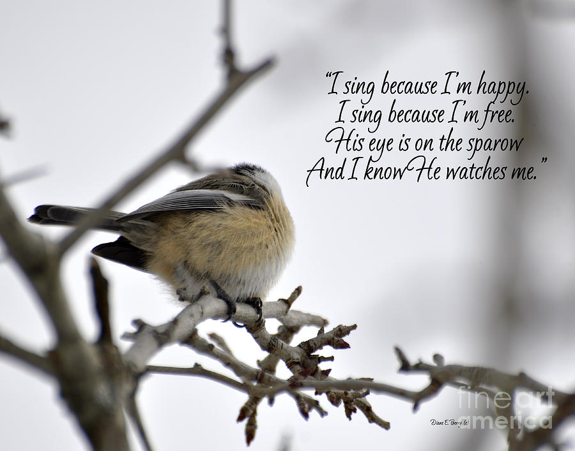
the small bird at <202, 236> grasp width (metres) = 0.05
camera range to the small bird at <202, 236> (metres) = 0.38
